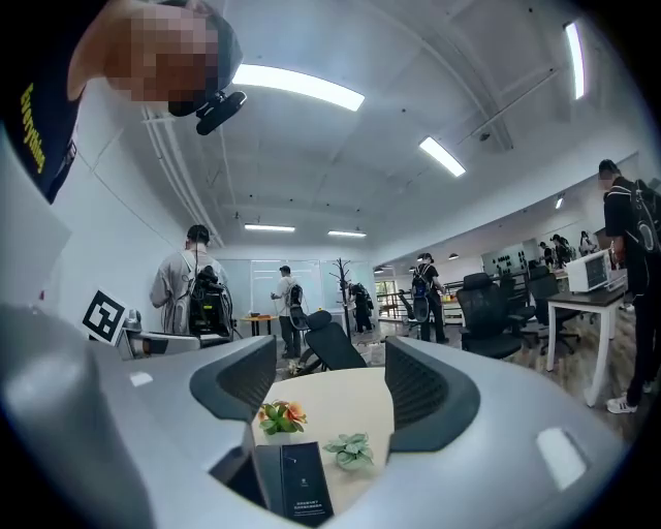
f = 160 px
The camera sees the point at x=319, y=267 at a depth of 16.6 feet.
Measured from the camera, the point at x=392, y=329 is 13.1 feet away.
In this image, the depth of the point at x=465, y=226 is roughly 9.6 feet.
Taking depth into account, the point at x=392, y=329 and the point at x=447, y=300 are 6.2 feet apart.
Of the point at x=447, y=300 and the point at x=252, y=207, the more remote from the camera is the point at x=252, y=207.
